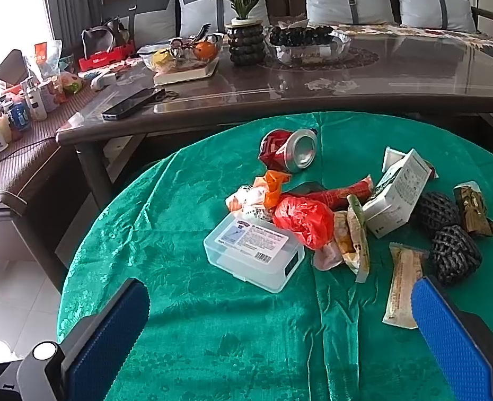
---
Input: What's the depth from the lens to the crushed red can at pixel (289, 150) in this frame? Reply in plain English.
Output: From the lens, the crushed red can at pixel (289, 150) is about 43.4cm away.
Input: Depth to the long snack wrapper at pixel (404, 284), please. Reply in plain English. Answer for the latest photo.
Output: The camera is separated from the long snack wrapper at pixel (404, 284) by 26.3cm.
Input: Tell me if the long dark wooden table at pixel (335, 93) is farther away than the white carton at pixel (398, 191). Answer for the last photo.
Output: Yes
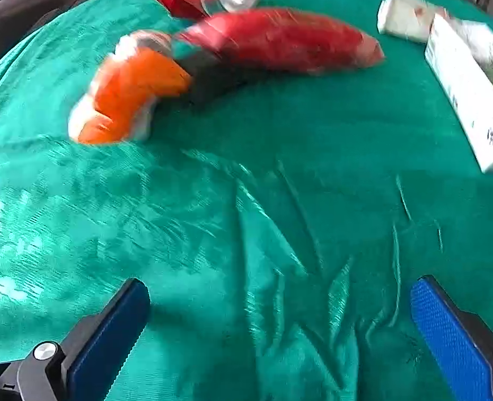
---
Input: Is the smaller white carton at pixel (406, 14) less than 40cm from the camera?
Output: Yes
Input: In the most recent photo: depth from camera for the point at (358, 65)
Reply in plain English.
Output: Relative to the camera, the point at (358, 65) sits at a depth of 18.8cm.
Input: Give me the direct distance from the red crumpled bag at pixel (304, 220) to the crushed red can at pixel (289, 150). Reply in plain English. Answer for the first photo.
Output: The distance from the red crumpled bag at pixel (304, 220) to the crushed red can at pixel (289, 150) is 17.6cm.
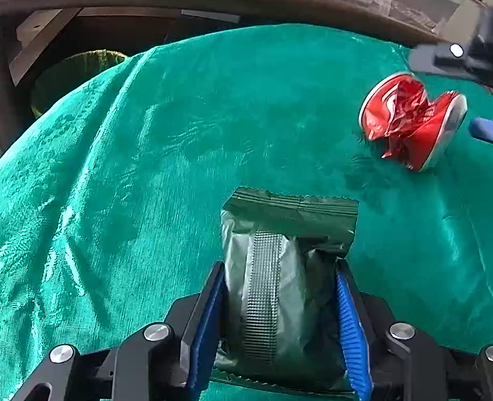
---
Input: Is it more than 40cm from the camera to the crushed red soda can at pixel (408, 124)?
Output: No
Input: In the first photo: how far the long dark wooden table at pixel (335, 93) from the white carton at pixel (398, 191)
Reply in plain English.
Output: Going straight from the long dark wooden table at pixel (335, 93) to the white carton at pixel (398, 191) covers 36.3cm.
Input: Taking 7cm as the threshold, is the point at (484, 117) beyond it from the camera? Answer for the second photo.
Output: Yes
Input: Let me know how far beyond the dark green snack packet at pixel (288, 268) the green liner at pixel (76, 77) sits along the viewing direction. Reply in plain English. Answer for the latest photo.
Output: The green liner at pixel (76, 77) is more remote from the camera than the dark green snack packet at pixel (288, 268) by 45.2cm.
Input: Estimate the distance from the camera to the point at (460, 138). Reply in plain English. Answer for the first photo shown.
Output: The point at (460, 138) sits 48.8cm from the camera.
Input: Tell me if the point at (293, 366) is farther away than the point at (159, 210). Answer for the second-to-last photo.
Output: No
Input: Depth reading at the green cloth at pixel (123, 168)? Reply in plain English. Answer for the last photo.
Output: The green cloth at pixel (123, 168) is at a depth of 16.3cm.
